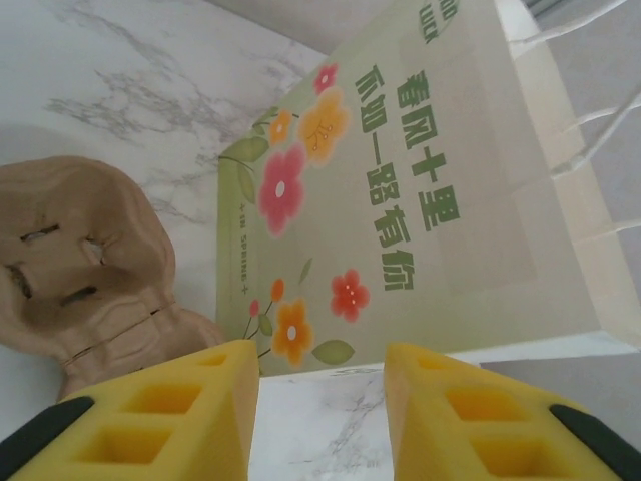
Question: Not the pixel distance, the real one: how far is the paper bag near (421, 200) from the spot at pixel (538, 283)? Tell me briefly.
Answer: 7 centimetres or so.

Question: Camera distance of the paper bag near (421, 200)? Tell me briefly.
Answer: About 19 centimetres from the camera.

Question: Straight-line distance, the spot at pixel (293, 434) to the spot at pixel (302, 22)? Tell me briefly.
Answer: Roughly 51 centimetres.

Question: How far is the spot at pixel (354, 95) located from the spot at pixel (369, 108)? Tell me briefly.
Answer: Around 2 centimetres, point to point.

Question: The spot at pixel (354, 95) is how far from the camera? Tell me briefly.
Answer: It's 24 centimetres away.

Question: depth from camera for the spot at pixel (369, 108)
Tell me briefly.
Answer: 23 centimetres, roughly.

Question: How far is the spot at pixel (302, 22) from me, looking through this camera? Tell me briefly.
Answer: Estimated at 54 centimetres.

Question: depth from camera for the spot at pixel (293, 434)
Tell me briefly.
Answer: I'd say 35 centimetres.

